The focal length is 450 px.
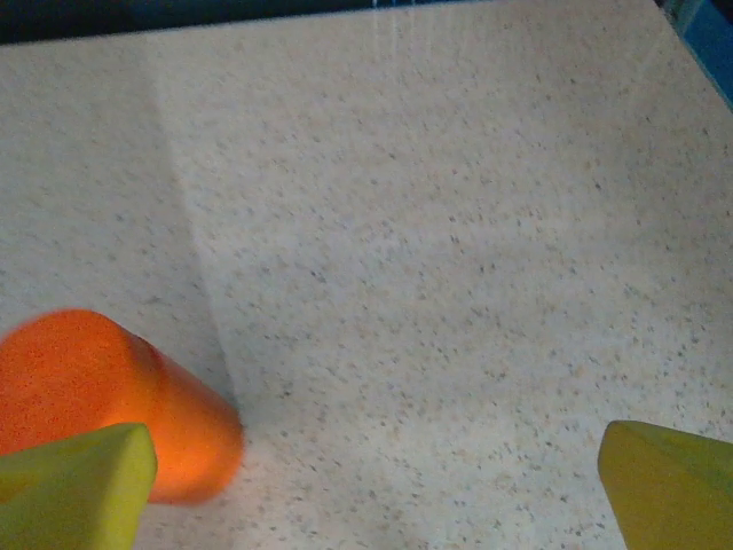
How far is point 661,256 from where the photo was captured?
10.26 inches

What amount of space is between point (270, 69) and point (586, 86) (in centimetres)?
25.1

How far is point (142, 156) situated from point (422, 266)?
22.3 cm

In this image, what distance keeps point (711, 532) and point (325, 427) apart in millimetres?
177

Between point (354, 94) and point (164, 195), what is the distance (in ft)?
0.527

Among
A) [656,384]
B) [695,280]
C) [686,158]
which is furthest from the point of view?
[686,158]

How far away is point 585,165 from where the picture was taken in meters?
0.298

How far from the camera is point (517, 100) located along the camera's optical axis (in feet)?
1.095

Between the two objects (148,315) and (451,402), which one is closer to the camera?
(451,402)

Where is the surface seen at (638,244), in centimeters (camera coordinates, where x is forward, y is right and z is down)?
(26.5, 16.1, -2.1)

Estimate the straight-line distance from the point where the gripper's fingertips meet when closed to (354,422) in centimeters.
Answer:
13.6

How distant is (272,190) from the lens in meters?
0.303

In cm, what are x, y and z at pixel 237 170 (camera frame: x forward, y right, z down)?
(31.5, -9.2, -7.7)

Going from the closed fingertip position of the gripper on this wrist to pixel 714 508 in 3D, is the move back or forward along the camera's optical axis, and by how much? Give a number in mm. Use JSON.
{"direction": "back", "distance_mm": 29}

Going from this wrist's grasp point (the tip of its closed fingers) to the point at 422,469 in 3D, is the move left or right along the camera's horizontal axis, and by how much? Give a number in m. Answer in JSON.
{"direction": "right", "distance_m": 0.024}

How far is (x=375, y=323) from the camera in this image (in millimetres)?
250

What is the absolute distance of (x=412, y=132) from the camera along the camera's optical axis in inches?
12.72

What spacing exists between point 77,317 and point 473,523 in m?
0.178

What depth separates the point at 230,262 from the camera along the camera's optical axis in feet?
0.906

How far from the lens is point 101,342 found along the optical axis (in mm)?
135

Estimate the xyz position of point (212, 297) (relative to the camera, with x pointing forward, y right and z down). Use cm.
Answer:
(26.5, -9.2, 1.0)

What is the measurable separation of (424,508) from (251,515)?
0.079 metres

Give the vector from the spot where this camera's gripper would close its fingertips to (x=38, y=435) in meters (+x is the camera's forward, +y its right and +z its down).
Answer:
(0.029, -0.092, 0.008)

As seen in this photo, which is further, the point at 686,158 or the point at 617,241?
the point at 686,158

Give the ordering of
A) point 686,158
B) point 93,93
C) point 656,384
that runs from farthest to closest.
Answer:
point 93,93 → point 686,158 → point 656,384

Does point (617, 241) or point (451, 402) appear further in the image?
point (617, 241)

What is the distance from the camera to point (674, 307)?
244 mm
